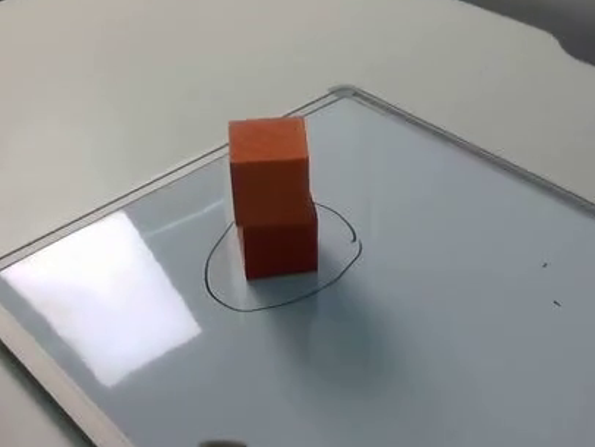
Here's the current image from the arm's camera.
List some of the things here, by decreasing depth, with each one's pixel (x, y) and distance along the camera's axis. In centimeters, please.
orange cube: [280, 249], 59.4 cm
orange cube: [268, 157], 54.6 cm

